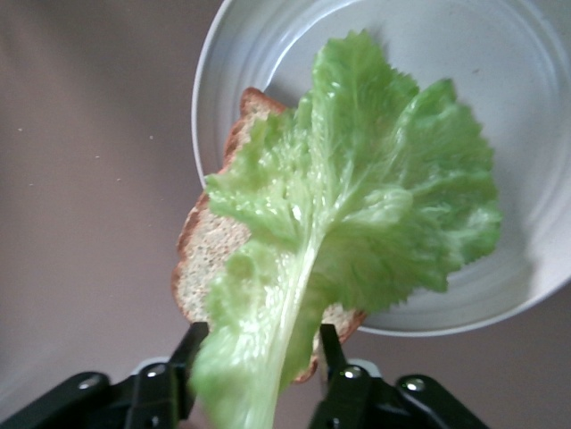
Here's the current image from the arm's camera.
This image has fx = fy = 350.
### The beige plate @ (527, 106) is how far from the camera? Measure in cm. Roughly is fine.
14 centimeters or so.

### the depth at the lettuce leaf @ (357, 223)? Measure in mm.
About 149 millimeters from the camera.

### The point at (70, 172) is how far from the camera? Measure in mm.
I'd say 301 millimeters.

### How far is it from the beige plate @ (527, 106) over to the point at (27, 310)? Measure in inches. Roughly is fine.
I get 22 inches.

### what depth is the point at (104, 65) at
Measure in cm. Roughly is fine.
It's roughly 24 centimeters from the lens.

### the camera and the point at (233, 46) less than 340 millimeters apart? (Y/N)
Y

